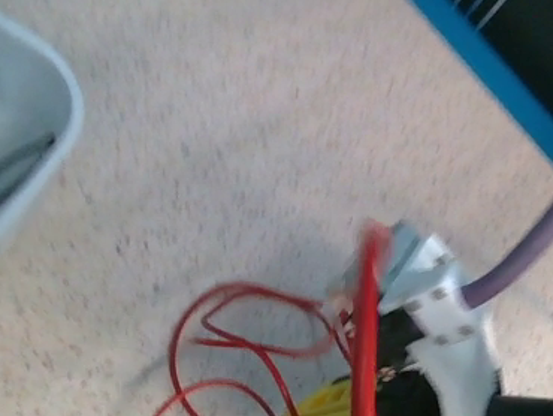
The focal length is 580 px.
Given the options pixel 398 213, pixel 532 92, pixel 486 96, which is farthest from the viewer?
pixel 532 92

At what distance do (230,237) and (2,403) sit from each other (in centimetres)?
15.8

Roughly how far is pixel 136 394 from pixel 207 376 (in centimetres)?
4.0

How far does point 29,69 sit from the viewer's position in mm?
335

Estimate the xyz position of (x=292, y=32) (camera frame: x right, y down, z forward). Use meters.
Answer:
(0.015, -0.146, 0.501)

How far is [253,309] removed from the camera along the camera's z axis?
367 millimetres

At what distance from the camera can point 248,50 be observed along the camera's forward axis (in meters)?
0.472

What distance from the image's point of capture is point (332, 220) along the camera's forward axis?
1.384 ft

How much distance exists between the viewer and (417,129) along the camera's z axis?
50.2 cm

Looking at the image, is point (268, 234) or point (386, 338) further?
point (268, 234)

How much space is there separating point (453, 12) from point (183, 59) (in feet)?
1.078

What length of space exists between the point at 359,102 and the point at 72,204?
24.5cm

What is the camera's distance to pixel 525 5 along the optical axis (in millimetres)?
574

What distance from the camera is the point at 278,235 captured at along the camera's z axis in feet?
1.313

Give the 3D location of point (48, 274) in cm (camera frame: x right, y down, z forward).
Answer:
(-12.4, 3.7, 33.5)

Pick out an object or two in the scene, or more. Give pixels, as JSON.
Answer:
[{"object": "red cable", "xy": [360, 332]}]

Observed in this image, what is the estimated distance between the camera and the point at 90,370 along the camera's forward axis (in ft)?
1.042

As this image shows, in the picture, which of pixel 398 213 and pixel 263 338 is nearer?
pixel 263 338
